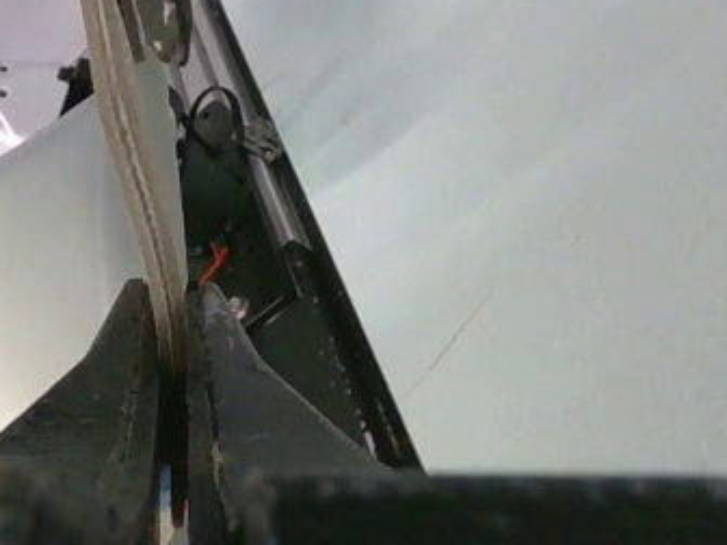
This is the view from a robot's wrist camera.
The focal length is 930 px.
[request] Is the distance from the camera to the point at 16,191 greater than the distance to the point at 94,375?
[A] Yes [B] No
[reply] A
[request] Is the distance from the camera to the point at 520,411 greater than the distance to the point at 29,52?
[A] Yes [B] No
[reply] B
[request] Is the distance from the camera to the point at 403,318 greater than the distance to the point at 334,74?
[A] No [B] Yes
[reply] A
[request] Depth reading at the point at 500,169?
[A] 10.3 inches [B] 20.8 inches
[reply] B
